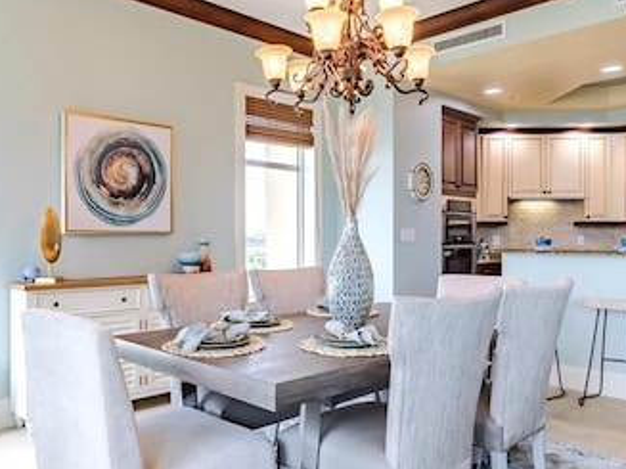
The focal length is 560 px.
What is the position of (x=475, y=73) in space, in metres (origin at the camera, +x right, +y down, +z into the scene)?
(1.43, -1.42, 5.03)

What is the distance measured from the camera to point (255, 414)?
2257mm

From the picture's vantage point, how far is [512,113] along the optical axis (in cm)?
712

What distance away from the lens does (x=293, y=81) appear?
113 inches

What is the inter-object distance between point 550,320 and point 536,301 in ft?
0.58

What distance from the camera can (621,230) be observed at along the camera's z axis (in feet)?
22.7

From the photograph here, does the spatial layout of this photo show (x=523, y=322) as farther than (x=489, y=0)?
No

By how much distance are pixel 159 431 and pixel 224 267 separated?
2.73m

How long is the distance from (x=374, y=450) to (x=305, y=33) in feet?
13.0

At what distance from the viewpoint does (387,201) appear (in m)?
5.14

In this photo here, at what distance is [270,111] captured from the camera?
4.86 m

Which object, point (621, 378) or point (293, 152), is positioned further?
point (293, 152)

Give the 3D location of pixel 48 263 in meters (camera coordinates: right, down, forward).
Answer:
(-1.58, 0.17, 3.29)

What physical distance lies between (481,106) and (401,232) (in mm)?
2299

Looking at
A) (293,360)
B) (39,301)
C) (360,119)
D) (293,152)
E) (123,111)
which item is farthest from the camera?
(293,152)

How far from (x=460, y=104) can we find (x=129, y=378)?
4.45 metres

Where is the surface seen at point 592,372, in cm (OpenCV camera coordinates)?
(205, 102, 423)

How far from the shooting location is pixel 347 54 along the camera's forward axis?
2586 millimetres

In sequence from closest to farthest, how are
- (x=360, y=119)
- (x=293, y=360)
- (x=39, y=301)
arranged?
(x=293, y=360) < (x=360, y=119) < (x=39, y=301)

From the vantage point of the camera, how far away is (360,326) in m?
2.26

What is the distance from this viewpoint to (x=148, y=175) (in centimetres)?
398

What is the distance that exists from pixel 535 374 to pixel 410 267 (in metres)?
3.11

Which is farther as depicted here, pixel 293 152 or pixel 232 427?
pixel 293 152
